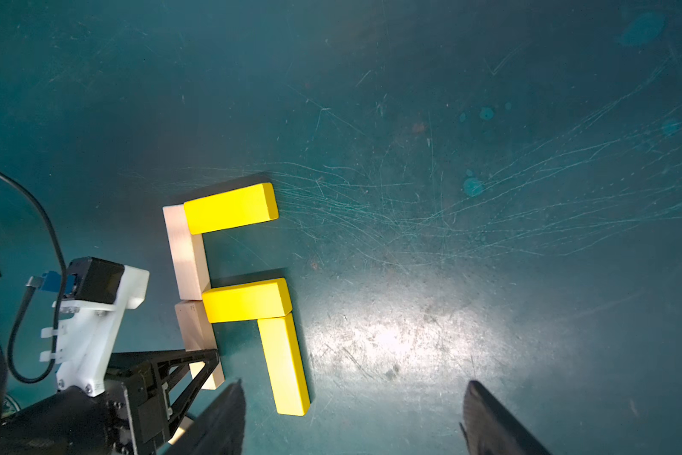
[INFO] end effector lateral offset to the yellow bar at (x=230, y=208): left: 10.3 cm
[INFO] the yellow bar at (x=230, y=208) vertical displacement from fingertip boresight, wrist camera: up: 0.6 cm
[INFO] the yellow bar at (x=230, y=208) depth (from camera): 25.0 cm
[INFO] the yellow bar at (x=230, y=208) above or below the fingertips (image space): above
